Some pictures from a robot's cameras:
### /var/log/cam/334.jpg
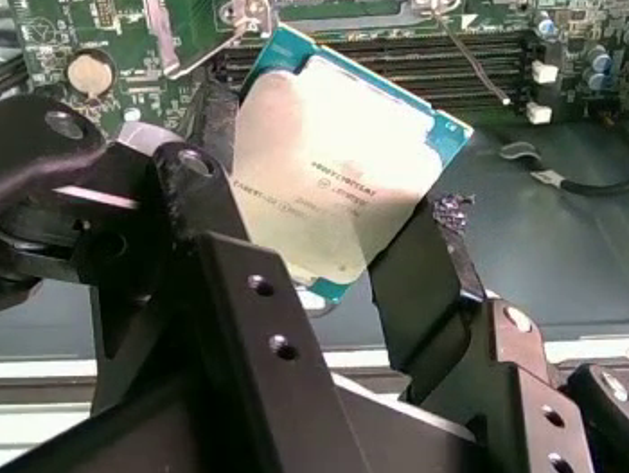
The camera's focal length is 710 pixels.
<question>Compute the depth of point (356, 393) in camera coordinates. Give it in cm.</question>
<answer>9.0</answer>
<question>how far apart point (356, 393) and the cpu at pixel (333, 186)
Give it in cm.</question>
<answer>6.4</answer>
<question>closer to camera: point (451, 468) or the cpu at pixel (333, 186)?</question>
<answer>point (451, 468)</answer>
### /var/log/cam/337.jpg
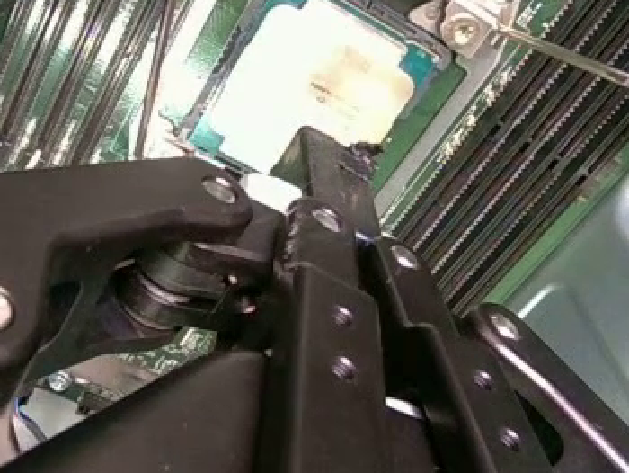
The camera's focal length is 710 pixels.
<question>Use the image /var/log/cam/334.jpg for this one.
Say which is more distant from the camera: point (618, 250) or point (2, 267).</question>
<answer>point (618, 250)</answer>
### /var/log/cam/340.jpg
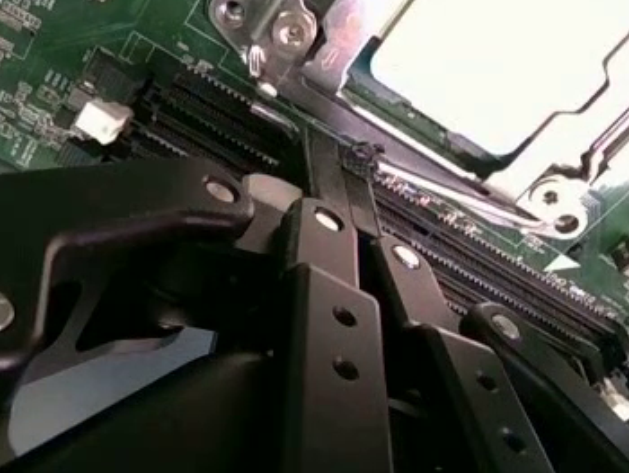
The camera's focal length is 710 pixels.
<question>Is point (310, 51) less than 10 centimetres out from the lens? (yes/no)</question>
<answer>no</answer>
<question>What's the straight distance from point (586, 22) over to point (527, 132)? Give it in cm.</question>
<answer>2.5</answer>
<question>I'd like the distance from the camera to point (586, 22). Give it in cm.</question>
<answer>14.0</answer>
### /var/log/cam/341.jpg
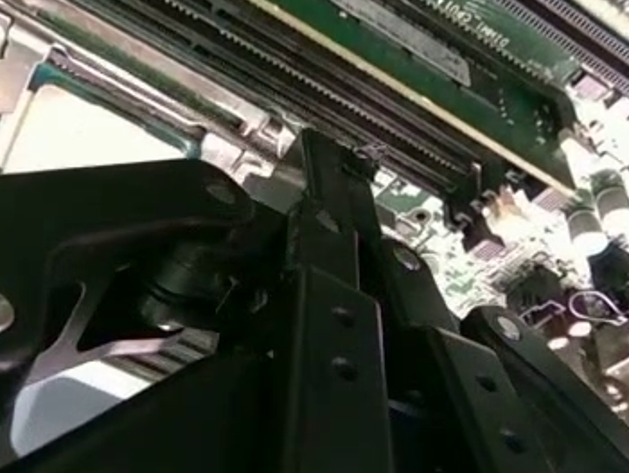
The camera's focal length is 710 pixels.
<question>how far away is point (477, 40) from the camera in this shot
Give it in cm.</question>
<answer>14.9</answer>
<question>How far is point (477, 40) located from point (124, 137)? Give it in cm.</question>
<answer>8.2</answer>
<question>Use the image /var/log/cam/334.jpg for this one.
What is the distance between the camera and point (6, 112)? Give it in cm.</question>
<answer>9.6</answer>
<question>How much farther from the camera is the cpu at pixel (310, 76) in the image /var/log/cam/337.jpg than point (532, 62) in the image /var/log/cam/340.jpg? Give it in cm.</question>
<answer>3.4</answer>
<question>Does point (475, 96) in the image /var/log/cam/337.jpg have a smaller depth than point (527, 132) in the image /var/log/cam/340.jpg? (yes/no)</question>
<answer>no</answer>
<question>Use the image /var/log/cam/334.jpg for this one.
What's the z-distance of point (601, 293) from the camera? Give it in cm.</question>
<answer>25.6</answer>
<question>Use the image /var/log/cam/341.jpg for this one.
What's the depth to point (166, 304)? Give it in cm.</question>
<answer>10.5</answer>
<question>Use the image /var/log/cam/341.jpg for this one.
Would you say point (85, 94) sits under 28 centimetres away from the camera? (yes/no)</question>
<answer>yes</answer>
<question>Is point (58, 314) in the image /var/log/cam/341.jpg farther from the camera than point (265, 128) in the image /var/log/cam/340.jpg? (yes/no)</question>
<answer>no</answer>
